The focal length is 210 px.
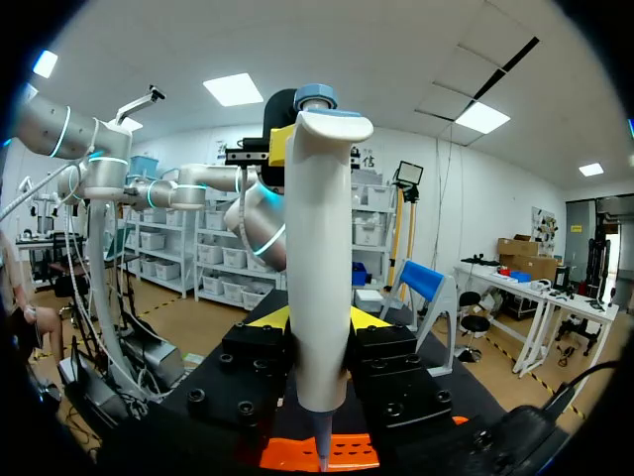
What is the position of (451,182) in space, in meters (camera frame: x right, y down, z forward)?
(1.938, -0.725, 2.632)

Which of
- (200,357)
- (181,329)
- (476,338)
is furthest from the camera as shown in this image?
(476,338)

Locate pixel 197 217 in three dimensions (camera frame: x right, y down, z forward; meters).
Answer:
(-1.561, -0.175, 2.308)

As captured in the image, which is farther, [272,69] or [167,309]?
[167,309]

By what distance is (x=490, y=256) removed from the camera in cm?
257.4

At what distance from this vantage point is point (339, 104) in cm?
224.8

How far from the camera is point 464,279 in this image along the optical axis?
8.391 feet

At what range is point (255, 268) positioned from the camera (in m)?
2.29

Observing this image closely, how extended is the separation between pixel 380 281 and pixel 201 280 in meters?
2.44

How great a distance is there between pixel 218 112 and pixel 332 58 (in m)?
1.89

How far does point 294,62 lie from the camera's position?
150.2 centimetres

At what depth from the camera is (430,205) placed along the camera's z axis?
2639 mm

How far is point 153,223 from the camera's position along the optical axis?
2364 mm

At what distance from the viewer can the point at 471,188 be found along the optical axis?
2.61 meters

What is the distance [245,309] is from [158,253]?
1.59 meters

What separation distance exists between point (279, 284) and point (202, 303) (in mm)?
1131

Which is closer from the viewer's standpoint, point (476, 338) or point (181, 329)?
point (181, 329)

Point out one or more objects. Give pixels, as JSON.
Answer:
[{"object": "pipette", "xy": [317, 247]}]
